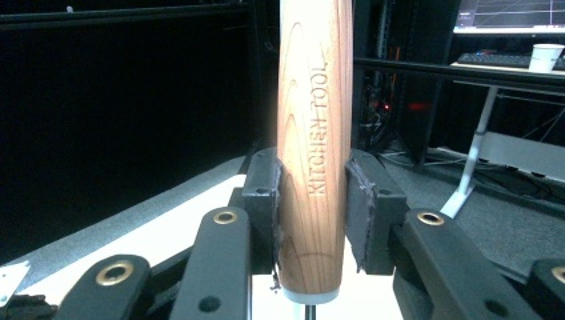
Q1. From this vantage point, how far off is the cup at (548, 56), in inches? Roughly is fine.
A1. Roughly 34 inches from the viewpoint.

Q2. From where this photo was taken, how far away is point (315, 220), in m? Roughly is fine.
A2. Estimated at 0.09 meters.

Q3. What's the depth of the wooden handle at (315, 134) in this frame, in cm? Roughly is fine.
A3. Estimated at 9 centimeters.

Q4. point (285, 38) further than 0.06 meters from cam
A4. Yes.

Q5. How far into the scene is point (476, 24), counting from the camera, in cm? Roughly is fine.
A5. It's 125 centimeters away.

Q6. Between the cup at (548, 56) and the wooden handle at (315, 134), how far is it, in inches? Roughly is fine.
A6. My estimate is 46 inches.

